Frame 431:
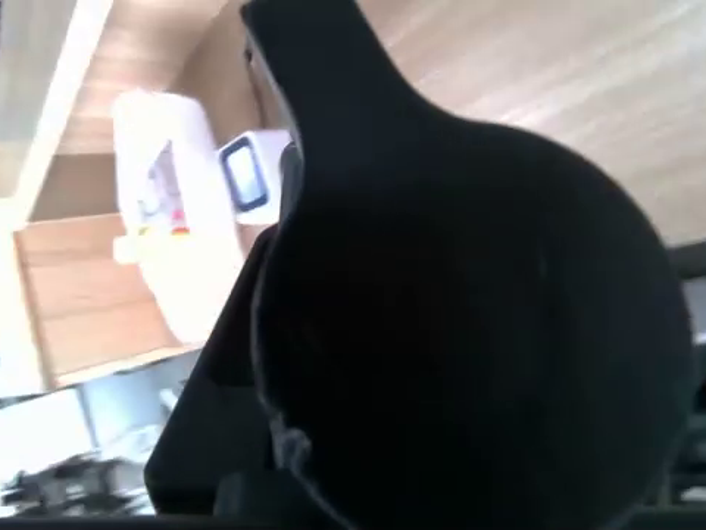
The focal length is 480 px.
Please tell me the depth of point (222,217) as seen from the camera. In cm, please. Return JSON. {"answer_cm": 67.8}
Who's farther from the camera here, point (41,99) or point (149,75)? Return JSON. {"answer": "point (149,75)"}
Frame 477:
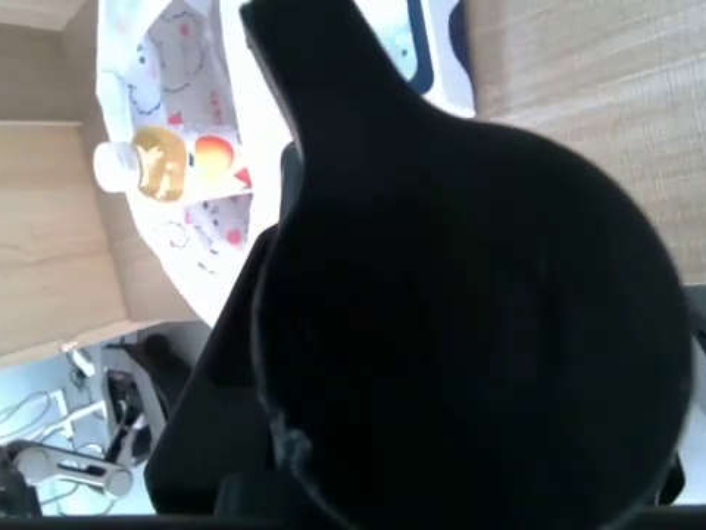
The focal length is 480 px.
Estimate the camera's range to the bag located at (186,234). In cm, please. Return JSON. {"answer_cm": 46.5}
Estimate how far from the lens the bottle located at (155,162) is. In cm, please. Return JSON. {"answer_cm": 37.7}
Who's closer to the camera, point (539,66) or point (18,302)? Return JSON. {"answer": "point (539,66)"}
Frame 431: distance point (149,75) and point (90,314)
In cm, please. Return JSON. {"answer_cm": 51.4}
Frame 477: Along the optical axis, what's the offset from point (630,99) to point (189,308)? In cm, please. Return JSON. {"answer_cm": 34.5}
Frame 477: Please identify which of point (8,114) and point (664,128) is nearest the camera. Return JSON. {"answer": "point (664,128)"}
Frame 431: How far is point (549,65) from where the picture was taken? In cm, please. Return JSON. {"answer_cm": 38.3}
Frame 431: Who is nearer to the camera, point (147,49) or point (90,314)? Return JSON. {"answer": "point (147,49)"}
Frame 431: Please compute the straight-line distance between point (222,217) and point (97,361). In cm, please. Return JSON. {"answer_cm": 53.4}
